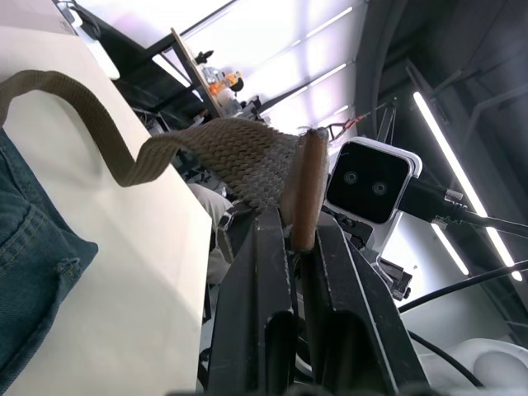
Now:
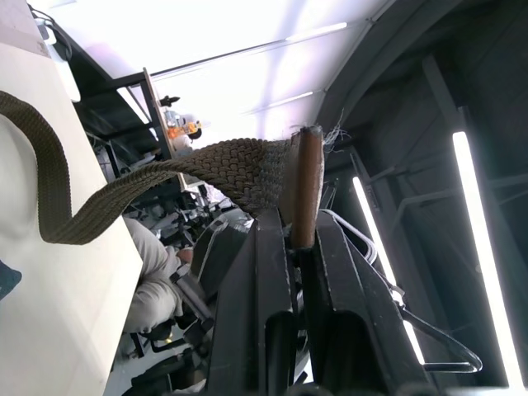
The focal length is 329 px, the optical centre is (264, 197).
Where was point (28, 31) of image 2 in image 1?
[48, 12]
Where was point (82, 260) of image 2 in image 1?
[153, 223]
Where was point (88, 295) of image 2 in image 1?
[167, 254]
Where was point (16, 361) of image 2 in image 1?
[116, 318]
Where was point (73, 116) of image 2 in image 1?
[112, 89]
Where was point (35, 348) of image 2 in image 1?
[130, 306]
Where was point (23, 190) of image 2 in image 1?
[83, 167]
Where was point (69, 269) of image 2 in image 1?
[143, 233]
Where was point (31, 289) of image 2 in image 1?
[113, 256]
